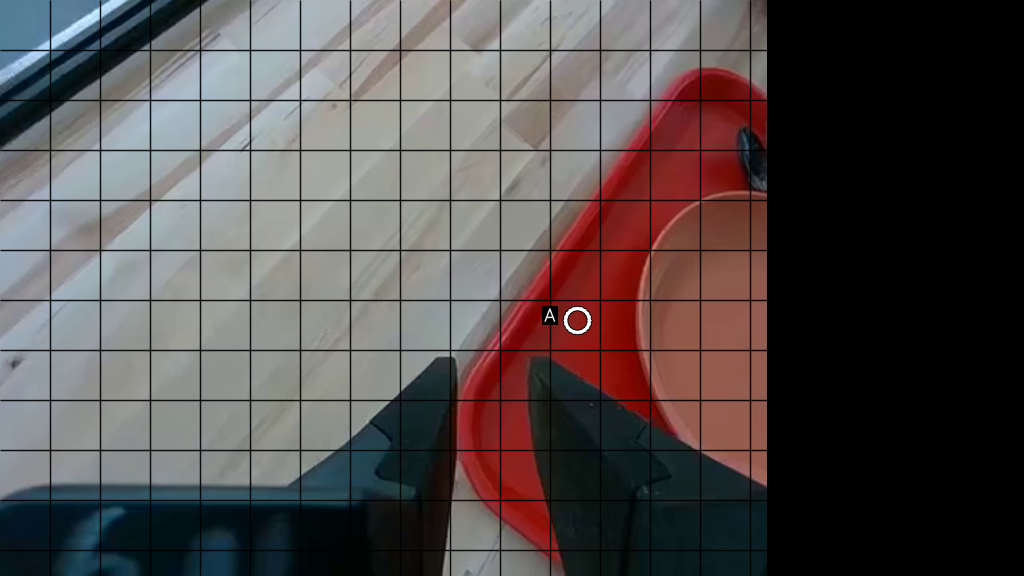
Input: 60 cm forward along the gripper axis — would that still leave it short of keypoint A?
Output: Nope.
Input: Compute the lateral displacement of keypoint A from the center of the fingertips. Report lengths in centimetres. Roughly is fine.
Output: Should be 9 cm right.
